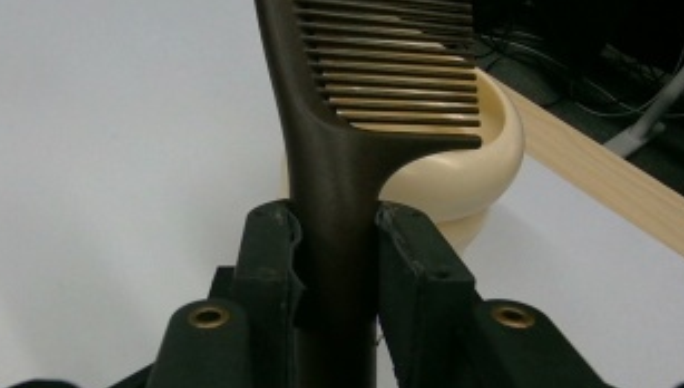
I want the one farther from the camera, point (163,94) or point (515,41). point (515,41)
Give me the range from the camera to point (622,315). ~10.8 inches
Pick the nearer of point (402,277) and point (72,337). point (402,277)
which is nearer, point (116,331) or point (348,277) point (348,277)
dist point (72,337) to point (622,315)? ~11.1 inches
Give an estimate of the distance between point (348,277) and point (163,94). ~11.2 inches
